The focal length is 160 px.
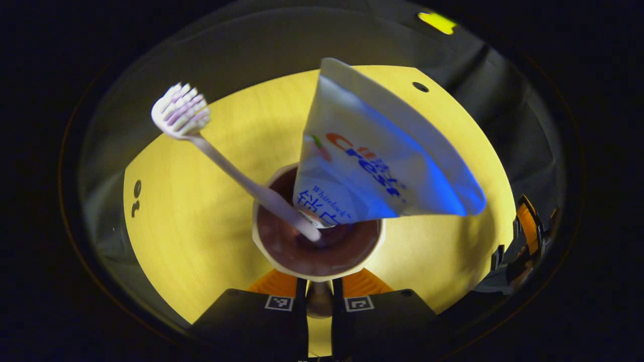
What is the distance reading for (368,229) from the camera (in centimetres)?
9.1

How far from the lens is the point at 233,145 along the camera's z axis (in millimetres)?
245

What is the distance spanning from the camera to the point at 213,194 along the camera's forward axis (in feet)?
0.73

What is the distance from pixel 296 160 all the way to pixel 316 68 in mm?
288

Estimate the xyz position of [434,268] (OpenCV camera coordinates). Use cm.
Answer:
(19.7, 16.4, 19.2)

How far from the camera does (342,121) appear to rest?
0.04 meters

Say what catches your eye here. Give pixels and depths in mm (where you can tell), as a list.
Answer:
- toothbrush (221, 161)
- toothpaste (382, 150): 42 mm
- cup (329, 260)

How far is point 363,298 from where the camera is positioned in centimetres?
6.5

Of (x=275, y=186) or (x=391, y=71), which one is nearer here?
(x=275, y=186)

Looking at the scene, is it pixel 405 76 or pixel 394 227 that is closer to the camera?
pixel 394 227

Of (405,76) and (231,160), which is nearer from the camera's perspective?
(231,160)

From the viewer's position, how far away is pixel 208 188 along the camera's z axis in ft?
0.73

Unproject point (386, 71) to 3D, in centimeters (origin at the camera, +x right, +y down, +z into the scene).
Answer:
(18.9, -37.6, 32.5)

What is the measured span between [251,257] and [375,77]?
50.8cm

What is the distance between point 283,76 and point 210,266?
46.5 cm

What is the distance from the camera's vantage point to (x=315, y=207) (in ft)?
0.26

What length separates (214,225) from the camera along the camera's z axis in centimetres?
20.8

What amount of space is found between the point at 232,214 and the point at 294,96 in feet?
0.90
